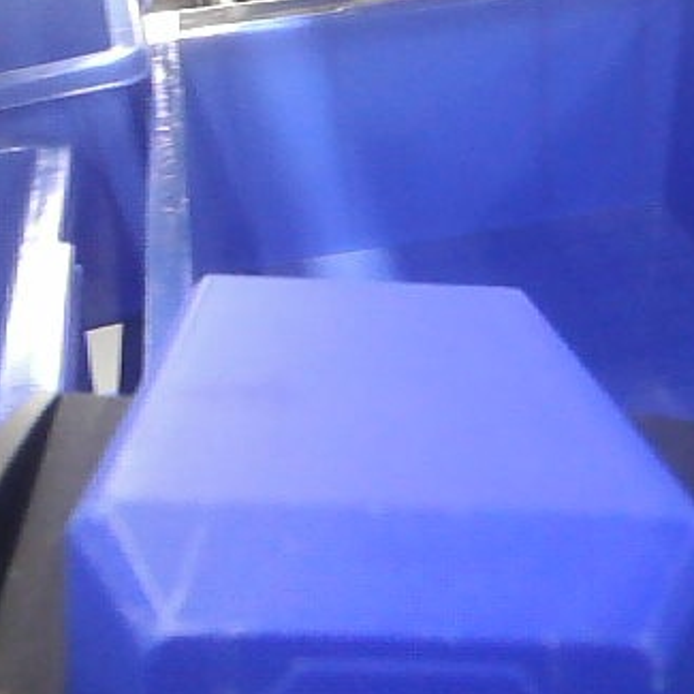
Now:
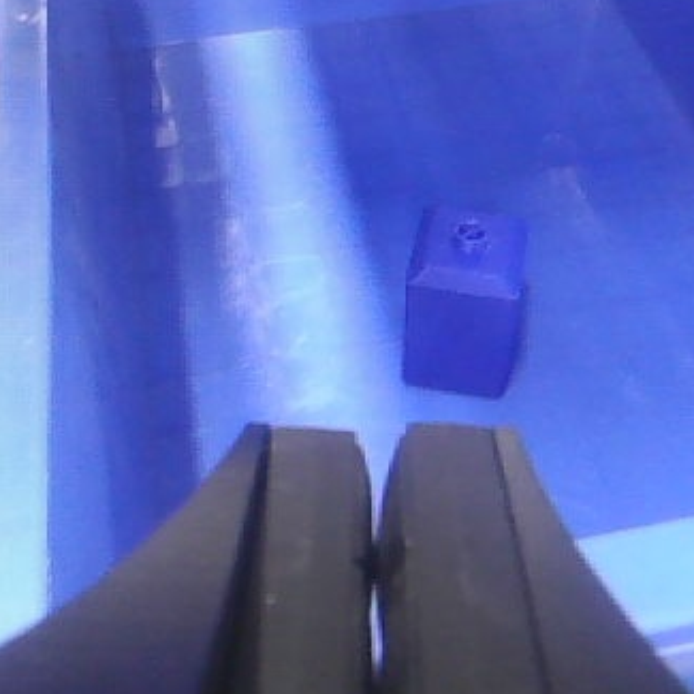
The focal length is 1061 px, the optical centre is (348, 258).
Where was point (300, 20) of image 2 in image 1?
[393, 239]
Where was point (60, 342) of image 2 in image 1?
hidden
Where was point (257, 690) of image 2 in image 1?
moved
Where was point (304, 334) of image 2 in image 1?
hidden
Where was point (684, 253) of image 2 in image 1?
out of view
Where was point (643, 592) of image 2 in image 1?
out of view
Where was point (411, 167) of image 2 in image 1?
hidden
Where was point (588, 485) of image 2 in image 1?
hidden
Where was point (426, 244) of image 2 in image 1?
hidden
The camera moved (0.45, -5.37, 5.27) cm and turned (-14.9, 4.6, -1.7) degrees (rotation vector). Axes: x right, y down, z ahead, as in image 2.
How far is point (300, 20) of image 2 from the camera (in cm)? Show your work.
Same point in image 1: (393, 239)
Lens distortion: small
Without the rotation = (393, 239) rotated by (14.9, -4.6, 1.7) degrees = (312, -45)
Disparity in y = -45 − 20 = -65 px
Pixels from centre = -45 − 258 = -303 px
Depth = (focal length × move down − pixels from centre × move ahead) ÷ disparity = (1061 × (-5.37) − (-303) × 5.27) ÷ (-65) = (-5697.57 − (-1596.81)) ÷ (-65) = -4100.76 ÷ (-65) = 63.1 cm
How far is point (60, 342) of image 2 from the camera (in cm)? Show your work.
Same point in image 1: hidden, so can't triangulate
Depth by eye ≈ 28.8 cm
